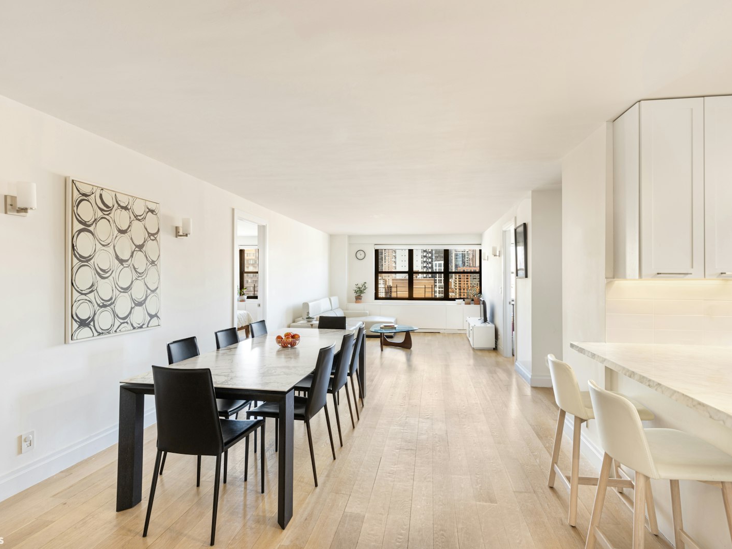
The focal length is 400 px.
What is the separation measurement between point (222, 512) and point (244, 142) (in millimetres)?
2499

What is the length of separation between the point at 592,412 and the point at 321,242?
7.38 metres

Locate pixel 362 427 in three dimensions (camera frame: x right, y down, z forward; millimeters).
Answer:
(-23, 1354, 3525)

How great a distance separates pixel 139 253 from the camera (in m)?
3.39

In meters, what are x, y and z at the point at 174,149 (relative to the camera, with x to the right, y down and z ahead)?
(-1.55, -1.02, 3.29)

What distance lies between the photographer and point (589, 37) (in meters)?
1.69

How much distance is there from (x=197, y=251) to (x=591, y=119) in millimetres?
3762

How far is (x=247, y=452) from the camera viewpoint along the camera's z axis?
98.7 inches

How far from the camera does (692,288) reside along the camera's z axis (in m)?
2.55

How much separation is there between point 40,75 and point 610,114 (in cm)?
328

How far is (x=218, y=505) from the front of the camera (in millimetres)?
2232

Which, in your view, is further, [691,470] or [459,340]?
[459,340]

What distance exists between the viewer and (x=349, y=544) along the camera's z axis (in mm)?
1964

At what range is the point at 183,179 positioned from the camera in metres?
4.04

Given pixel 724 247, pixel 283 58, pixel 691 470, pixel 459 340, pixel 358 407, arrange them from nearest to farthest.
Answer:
pixel 691 470 < pixel 283 58 < pixel 724 247 < pixel 358 407 < pixel 459 340

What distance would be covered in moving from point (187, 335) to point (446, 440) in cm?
270

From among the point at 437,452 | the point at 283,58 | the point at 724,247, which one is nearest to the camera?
the point at 283,58

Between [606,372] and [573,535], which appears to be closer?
[573,535]

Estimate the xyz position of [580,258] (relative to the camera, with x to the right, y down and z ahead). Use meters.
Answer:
(1.66, -0.12, 3.03)

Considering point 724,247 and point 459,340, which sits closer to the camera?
point 724,247

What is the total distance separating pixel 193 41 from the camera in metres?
1.77

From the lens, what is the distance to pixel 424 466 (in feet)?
9.10

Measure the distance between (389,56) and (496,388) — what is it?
3973mm
